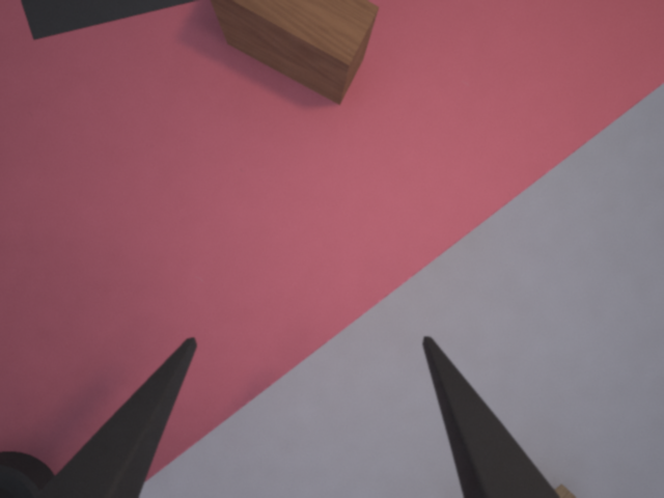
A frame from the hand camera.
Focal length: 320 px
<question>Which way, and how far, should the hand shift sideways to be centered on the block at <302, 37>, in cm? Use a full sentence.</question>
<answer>The left/right gap between the gripper fingers and the block at <302, 37> measures 1.1 cm to the left.</answer>
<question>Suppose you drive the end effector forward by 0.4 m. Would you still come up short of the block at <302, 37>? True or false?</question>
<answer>False</answer>
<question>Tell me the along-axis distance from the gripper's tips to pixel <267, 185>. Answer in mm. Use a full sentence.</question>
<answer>Ignoring sideways offset, pixel <267, 185> is ahead of the fingertips along the tool axis by 185 mm.</answer>
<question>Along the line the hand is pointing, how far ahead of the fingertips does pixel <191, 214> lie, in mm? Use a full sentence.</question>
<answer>The axial distance from the jaws to pixel <191, 214> is 166 mm.</answer>
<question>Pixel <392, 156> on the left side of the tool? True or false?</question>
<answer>False</answer>
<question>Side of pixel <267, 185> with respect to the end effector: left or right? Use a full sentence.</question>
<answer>With respect to the fingers, pixel <267, 185> is located on the left.</answer>
